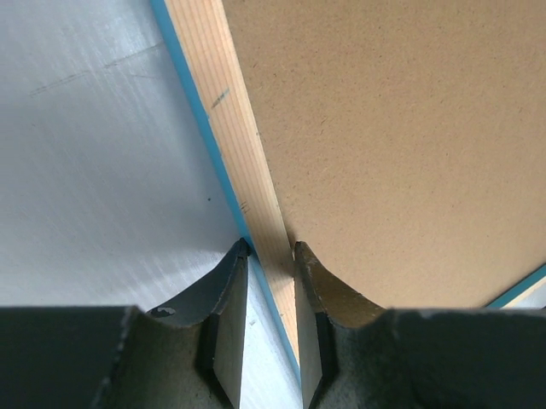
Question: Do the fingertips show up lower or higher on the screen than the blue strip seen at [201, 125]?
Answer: Lower

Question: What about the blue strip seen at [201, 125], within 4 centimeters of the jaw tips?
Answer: No

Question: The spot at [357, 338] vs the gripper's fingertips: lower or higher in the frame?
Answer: Lower

